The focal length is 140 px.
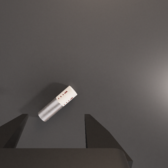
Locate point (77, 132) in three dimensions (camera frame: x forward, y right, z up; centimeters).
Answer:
(19.0, -0.8, -6.5)

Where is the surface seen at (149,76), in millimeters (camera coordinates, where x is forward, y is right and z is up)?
(192, 87, 10)

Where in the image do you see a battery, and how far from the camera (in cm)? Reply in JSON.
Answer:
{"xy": [57, 103], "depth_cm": 16.3}

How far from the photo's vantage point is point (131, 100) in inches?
7.67

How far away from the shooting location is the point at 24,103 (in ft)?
0.558

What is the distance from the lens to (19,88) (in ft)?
0.542

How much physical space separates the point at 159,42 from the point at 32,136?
0.201m

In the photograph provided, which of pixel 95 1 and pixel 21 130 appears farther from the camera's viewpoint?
pixel 95 1

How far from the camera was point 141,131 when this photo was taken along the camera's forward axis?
0.208 meters

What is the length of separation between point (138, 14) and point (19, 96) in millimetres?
173

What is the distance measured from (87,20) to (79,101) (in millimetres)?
97

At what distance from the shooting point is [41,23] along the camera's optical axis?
0.513ft

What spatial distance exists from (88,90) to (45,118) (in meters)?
0.063

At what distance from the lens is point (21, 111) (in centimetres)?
17.1

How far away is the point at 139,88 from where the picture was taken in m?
0.193

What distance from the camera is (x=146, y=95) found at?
0.647ft
